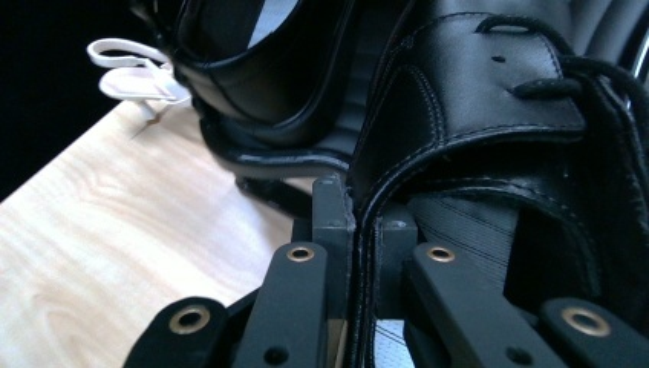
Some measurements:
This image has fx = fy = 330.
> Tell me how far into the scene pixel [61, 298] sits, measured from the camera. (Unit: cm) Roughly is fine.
32 centimeters
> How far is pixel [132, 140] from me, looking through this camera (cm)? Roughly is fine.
42 centimeters
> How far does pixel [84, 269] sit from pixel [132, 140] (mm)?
166 millimeters
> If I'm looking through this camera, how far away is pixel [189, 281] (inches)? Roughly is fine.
12 inches
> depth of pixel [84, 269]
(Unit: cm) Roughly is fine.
33 centimeters
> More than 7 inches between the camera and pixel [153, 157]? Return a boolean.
True
